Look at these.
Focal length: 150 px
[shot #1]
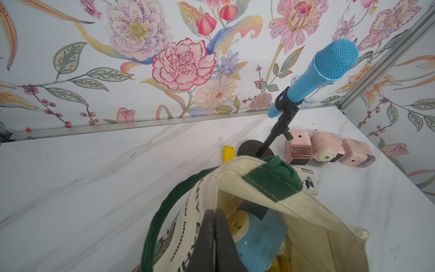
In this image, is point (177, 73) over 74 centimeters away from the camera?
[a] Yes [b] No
b
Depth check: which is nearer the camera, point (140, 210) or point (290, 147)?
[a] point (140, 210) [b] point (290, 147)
a
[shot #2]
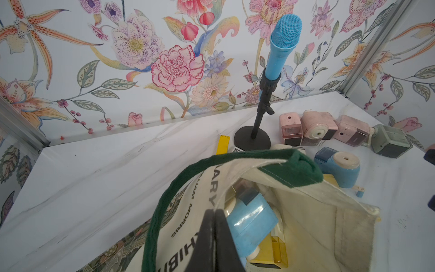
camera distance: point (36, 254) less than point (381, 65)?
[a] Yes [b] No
a
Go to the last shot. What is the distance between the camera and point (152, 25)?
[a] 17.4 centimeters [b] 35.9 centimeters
b
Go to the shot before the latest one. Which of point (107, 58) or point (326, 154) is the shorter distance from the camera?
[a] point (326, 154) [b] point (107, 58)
b
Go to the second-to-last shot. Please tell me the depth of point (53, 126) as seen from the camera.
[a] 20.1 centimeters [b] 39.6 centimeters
b
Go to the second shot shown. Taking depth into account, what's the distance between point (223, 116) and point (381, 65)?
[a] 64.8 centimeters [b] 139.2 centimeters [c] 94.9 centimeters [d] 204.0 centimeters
a
